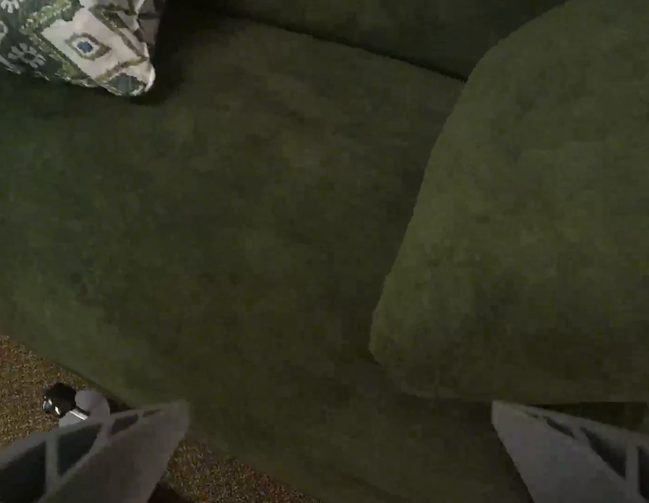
The distance between the lens and the plain green cushion at column 605, row 216 is 24.2 cm.
The depth of point column 472, row 105 is 44.7 cm.
Between point column 430, row 407 and point column 272, row 35, the nearer to the camera turns out to be point column 430, row 407.
Relative to point column 627, row 453, point column 46, row 32 is further back by 43.6 cm.
The scene depth at point column 291, row 146 is 54.6 cm.
Point column 14, row 103 has a depth from the camera of 59.3 cm.
